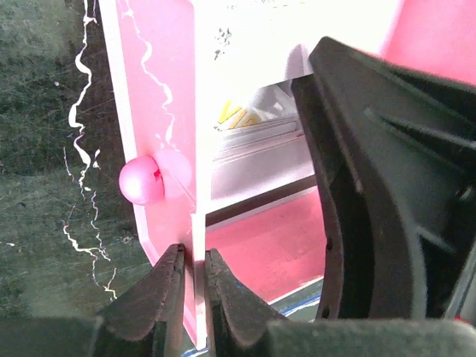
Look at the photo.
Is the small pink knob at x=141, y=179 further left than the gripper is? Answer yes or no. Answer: Yes
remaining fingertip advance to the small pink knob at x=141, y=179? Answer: 13 mm
